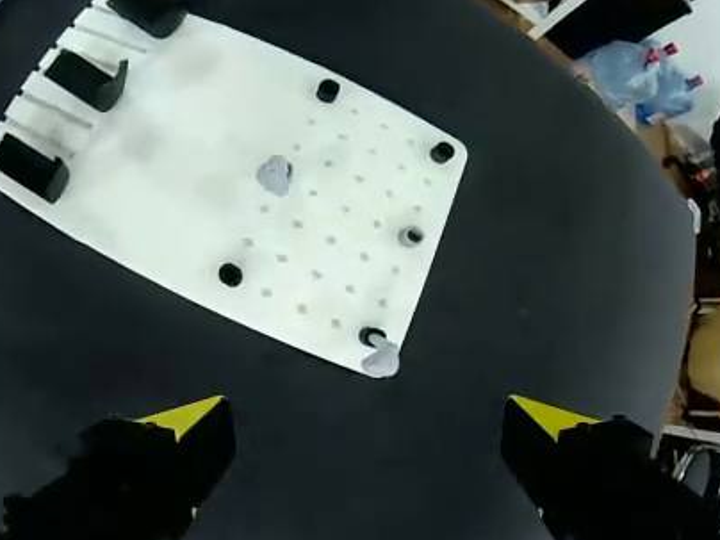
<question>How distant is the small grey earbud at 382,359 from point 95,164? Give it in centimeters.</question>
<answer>about 18.7 centimeters</answer>
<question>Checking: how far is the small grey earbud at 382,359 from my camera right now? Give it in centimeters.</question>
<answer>about 17.1 centimeters</answer>
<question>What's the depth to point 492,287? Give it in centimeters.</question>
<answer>about 23.6 centimeters</answer>
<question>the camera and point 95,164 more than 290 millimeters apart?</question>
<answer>no</answer>
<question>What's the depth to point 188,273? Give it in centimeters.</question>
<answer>about 17.9 centimeters</answer>
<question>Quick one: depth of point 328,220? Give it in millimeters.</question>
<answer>about 204 millimeters</answer>
